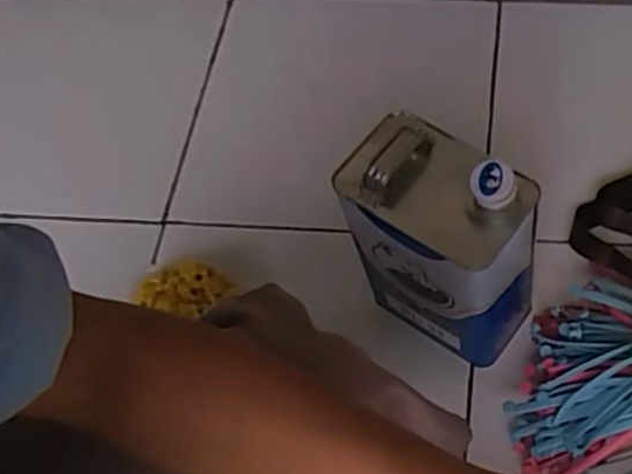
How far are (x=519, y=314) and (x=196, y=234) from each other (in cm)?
40.8

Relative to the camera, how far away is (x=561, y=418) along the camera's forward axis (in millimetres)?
687

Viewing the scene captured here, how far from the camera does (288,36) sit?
3.716 ft

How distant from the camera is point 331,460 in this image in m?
0.311

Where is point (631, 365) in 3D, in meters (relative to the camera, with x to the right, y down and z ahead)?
(0.301, 0.123, 0.646)

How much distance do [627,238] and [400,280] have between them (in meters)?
0.298

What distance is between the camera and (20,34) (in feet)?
3.922

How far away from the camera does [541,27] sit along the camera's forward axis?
3.328 ft

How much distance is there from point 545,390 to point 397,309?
0.626ft

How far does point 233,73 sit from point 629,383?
0.771 m

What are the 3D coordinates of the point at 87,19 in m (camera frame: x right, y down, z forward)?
(-0.316, -0.313, 1.175)

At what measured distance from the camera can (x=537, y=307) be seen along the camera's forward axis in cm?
78.7

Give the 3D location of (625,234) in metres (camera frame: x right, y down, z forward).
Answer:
(0.364, -0.004, 0.804)

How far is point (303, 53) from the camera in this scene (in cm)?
114.2

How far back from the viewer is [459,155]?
65.6 cm

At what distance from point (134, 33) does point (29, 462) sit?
87.7 centimetres

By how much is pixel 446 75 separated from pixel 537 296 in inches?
17.06

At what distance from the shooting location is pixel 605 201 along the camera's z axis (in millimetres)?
815
